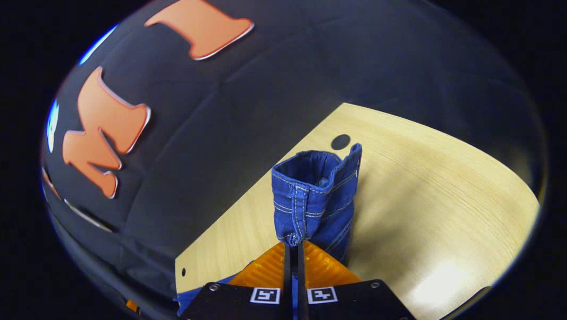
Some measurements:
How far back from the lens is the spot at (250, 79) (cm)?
34.0 cm

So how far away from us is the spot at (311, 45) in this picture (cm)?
33.0 cm

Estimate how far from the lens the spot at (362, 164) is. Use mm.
300 mm

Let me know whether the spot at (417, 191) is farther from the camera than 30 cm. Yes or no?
No

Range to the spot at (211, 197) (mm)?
486 mm

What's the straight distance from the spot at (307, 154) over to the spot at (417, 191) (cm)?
19.1 cm

